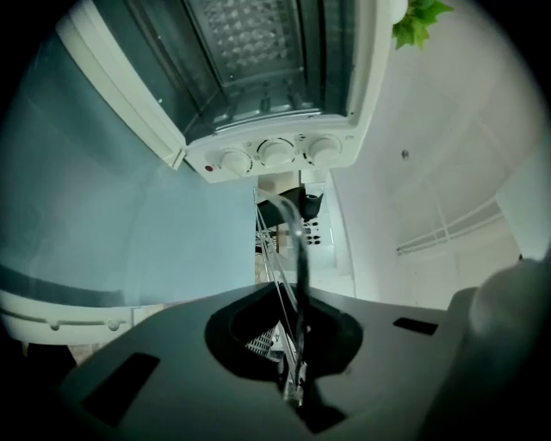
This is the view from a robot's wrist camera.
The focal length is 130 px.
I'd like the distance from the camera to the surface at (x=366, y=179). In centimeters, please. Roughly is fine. I'd say 305 cm.
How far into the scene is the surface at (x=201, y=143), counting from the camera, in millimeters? Its depth is about 144 mm.
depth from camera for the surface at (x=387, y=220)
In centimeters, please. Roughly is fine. Close to 263 cm.
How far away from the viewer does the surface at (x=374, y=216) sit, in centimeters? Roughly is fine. Its depth is about 275 cm.
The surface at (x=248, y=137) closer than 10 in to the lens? Yes
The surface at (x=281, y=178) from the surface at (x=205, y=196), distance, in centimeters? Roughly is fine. Around 97 cm, point to point.
